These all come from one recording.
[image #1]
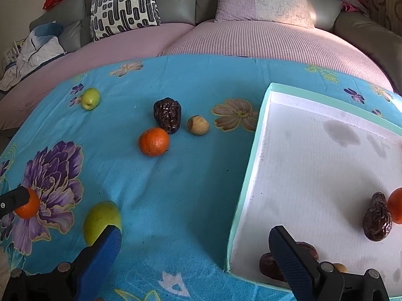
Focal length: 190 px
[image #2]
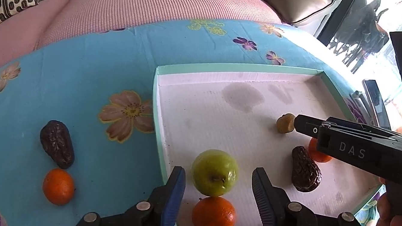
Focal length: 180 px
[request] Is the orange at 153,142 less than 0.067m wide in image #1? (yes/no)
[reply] yes
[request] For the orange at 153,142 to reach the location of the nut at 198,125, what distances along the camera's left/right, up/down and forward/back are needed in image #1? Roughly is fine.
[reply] 0.05m to the right, 0.02m up, 0.02m forward
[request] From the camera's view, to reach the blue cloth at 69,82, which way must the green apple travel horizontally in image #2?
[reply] left
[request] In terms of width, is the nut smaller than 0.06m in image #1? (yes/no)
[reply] yes
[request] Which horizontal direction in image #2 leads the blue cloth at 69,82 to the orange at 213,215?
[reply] right
